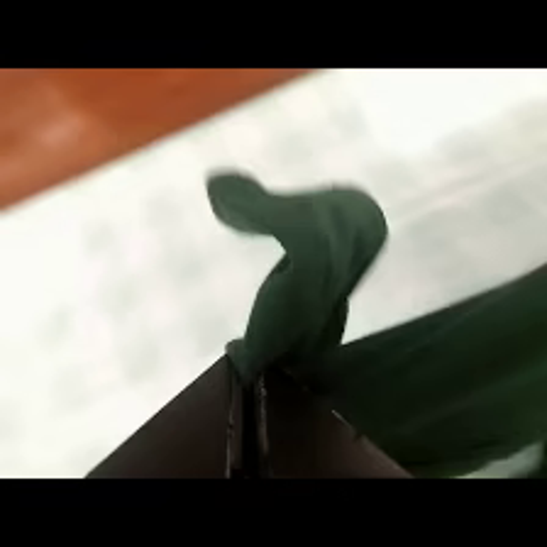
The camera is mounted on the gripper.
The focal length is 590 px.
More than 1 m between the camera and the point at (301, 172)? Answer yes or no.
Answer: No
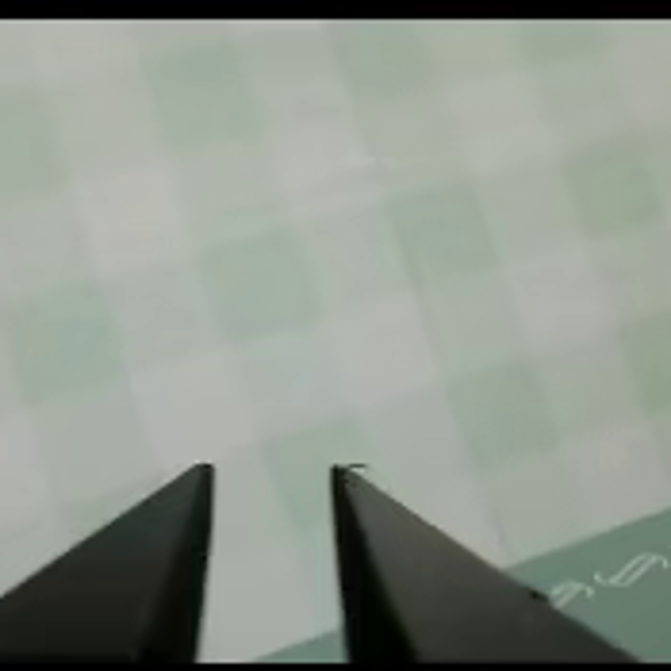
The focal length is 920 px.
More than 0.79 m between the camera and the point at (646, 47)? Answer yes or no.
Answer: No
